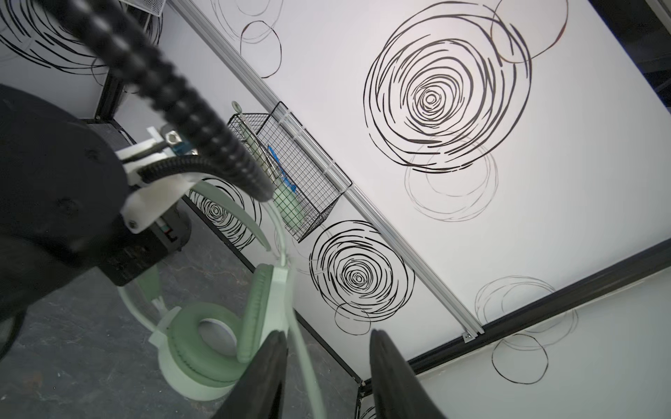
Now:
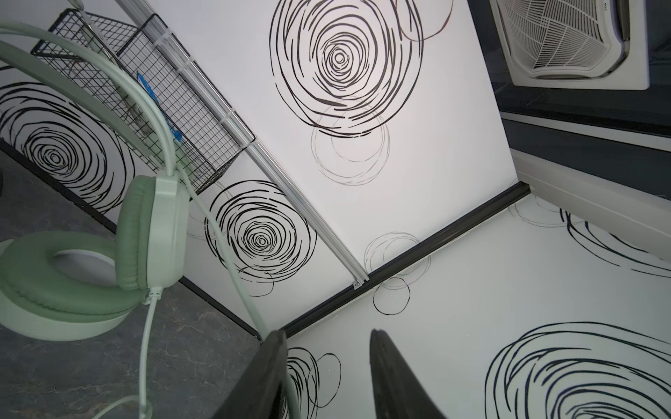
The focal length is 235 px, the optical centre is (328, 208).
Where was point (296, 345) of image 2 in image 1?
hidden
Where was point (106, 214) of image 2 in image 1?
[241, 250]
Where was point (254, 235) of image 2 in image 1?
[351, 272]
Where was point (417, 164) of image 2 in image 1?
[538, 194]
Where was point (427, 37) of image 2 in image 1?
[535, 54]
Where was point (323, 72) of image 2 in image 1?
[414, 115]
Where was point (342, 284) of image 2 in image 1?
[448, 334]
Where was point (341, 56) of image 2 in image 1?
[432, 97]
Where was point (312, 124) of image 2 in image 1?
[405, 163]
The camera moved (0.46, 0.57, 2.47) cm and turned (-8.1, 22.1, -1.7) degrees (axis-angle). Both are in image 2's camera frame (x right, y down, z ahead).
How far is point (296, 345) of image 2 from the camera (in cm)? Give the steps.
Match in image 1: hidden, so can't triangulate
Depth by eye: about 78.5 cm
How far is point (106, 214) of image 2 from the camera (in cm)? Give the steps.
Match in image 1: (241, 250)
Lens distortion: small
Corrected for the turn = (241, 250) rotated by (8.1, -22.1, 1.7) degrees = (115, 218)
Shift in x = 115 - 106 = 9 px, too small to triangulate
Depth by eye: about 61.3 cm
